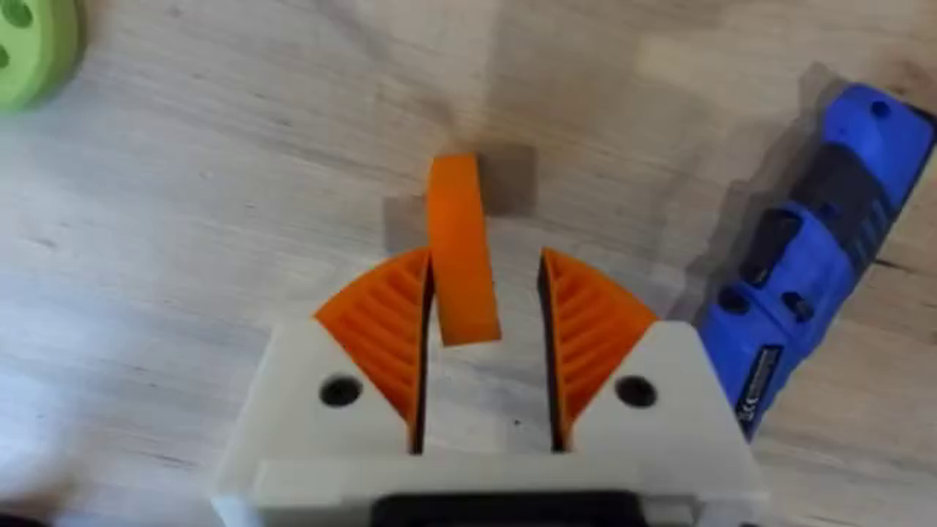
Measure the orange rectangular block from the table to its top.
~9.3 centimeters

